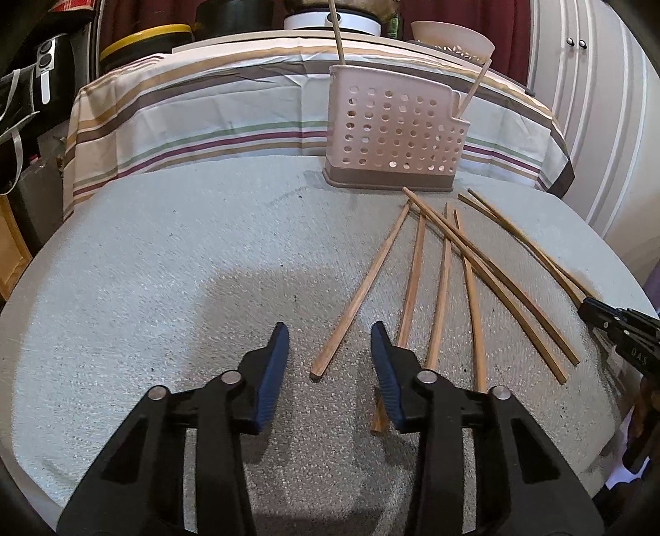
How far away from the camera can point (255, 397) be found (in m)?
0.068

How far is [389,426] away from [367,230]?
6.58 inches

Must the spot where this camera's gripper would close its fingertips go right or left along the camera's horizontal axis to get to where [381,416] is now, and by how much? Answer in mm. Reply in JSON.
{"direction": "right", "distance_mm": 25}

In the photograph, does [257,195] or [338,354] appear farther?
[257,195]

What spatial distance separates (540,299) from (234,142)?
1.776 ft

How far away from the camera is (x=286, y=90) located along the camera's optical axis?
380 mm

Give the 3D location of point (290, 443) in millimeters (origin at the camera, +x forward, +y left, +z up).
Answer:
(97, 18, -82)

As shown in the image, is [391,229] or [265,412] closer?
[265,412]

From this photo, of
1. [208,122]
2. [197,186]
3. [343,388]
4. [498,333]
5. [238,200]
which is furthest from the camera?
[208,122]

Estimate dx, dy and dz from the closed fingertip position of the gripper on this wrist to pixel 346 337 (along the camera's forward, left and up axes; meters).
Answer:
(0.014, -0.010, -0.006)

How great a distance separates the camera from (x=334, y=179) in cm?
30.0

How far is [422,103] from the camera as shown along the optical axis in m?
0.235

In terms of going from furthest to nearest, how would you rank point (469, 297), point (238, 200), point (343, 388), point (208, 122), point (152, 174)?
point (208, 122), point (152, 174), point (238, 200), point (469, 297), point (343, 388)

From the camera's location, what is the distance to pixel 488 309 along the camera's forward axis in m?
0.164

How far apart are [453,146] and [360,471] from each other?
1.160 feet

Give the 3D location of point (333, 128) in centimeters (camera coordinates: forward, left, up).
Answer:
(26.2, -0.4, 15.9)

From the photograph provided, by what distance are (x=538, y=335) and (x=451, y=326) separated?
0.264ft

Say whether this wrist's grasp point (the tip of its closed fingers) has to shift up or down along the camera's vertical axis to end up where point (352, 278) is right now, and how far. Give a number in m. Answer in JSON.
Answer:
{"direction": "up", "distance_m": 0.026}

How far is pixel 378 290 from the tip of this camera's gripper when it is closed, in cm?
5.8

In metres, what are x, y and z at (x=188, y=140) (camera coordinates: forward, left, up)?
(0.417, 0.291, 0.260)

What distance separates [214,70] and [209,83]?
28 mm

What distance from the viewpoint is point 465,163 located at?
0.488m

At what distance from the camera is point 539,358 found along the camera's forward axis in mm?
130

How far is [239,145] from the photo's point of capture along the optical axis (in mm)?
443

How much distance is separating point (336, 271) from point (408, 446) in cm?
12.7

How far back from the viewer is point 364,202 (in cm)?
26.9

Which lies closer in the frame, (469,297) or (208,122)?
(469,297)
